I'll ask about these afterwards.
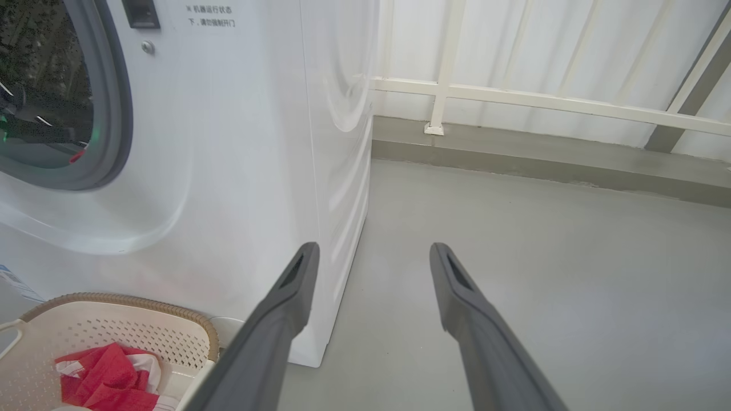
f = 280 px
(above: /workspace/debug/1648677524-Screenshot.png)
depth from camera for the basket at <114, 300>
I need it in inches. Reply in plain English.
It's 15.5 inches away.

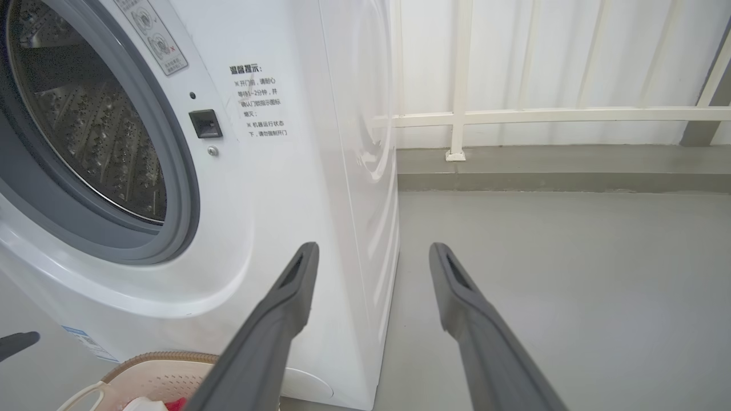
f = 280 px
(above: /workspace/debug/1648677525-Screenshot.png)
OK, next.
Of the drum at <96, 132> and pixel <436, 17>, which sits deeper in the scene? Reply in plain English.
That's pixel <436, 17>.

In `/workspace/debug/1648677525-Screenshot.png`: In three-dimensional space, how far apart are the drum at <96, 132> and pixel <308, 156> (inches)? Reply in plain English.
My estimate is 23.7 inches.

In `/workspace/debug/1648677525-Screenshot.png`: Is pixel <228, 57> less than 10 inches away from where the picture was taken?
Yep.

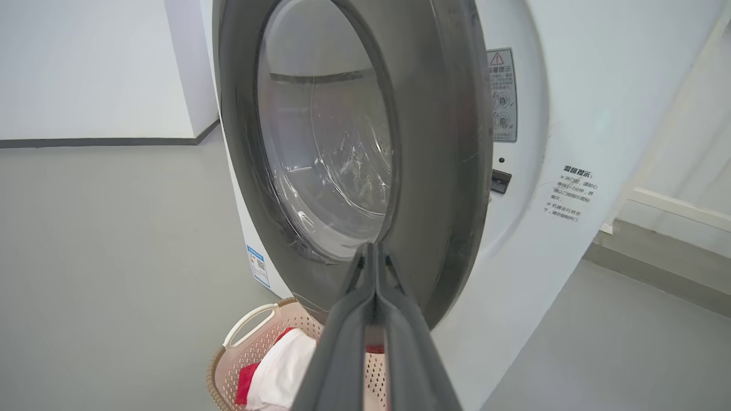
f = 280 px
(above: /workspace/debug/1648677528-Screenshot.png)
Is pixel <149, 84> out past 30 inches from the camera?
Yep.

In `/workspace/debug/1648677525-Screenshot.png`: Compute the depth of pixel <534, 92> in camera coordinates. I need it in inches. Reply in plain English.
Maybe 41.2 inches.

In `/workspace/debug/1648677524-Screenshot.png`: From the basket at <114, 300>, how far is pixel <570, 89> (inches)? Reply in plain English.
They're about 56.3 inches apart.

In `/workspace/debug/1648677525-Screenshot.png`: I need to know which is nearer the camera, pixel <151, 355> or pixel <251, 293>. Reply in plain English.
Pixel <251, 293> is in front.

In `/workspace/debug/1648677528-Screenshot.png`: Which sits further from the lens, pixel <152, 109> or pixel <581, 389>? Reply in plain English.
It would be pixel <152, 109>.

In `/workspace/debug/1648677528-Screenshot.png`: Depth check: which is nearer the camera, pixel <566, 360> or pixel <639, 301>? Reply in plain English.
Pixel <566, 360> is in front.

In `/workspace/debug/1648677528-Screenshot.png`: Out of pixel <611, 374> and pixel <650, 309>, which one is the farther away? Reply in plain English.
Pixel <650, 309>, I'd say.

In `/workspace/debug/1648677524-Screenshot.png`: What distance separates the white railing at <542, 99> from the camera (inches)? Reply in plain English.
39.2 inches.

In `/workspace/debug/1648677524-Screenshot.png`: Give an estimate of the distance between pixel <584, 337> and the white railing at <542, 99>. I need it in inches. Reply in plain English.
Roughly 33.5 inches.

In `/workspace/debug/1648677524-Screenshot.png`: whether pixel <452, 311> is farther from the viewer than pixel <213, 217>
Nope.

